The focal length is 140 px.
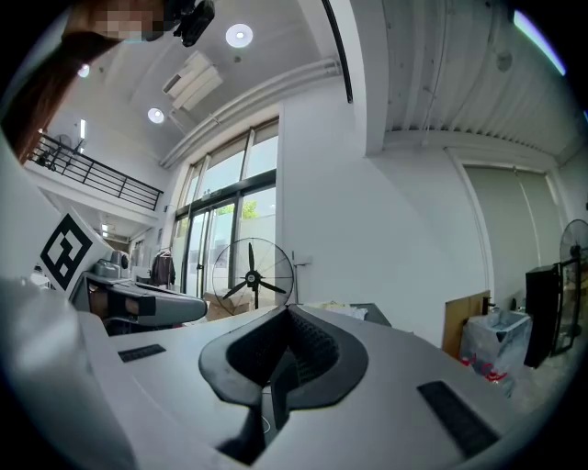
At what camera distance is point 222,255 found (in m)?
2.149

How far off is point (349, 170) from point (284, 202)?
0.837m

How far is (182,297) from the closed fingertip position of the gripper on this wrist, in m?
0.111

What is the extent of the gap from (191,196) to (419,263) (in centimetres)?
438.5

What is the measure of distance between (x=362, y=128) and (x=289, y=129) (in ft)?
3.882

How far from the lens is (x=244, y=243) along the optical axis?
198.8 centimetres

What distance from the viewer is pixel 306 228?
145.1 centimetres

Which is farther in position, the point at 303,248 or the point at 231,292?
the point at 303,248

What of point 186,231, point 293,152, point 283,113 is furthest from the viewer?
point 186,231

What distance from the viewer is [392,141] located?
1.223 meters

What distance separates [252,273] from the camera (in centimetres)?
120.6

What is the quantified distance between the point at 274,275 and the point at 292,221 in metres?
0.622

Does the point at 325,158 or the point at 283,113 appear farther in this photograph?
the point at 283,113

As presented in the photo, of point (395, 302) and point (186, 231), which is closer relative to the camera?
point (395, 302)

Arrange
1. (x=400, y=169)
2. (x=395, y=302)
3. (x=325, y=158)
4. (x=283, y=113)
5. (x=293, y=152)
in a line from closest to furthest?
(x=395, y=302) → (x=400, y=169) → (x=325, y=158) → (x=293, y=152) → (x=283, y=113)

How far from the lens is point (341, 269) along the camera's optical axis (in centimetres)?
124.9

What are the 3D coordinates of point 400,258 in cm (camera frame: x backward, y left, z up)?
(-108.0, -98.8, -20.9)

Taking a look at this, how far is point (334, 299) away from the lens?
1208 mm

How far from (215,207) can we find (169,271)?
162.2 centimetres

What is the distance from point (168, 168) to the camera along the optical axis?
3375 mm

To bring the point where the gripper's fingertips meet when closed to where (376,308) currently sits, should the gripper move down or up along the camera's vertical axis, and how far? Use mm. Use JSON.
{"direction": "down", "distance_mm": 404}

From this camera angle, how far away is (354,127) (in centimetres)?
150.7

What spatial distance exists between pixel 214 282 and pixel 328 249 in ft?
6.358

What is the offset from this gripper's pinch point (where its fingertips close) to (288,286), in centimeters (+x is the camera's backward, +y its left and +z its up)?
(-113.7, 2.3, -42.2)

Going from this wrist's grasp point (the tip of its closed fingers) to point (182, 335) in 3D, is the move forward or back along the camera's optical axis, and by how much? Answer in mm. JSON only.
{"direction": "back", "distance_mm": 56}

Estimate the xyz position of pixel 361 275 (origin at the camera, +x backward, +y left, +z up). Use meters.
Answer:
(-1.172, -0.635, -0.369)

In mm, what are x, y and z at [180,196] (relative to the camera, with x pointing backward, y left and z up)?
(-3151, 3066, 1067)
